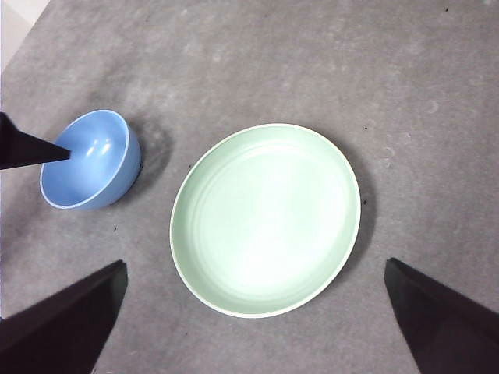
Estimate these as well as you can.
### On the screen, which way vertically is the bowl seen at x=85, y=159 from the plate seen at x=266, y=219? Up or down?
up

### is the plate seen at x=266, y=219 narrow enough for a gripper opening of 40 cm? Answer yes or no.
yes

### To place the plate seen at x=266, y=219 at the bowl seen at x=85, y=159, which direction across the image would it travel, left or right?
left

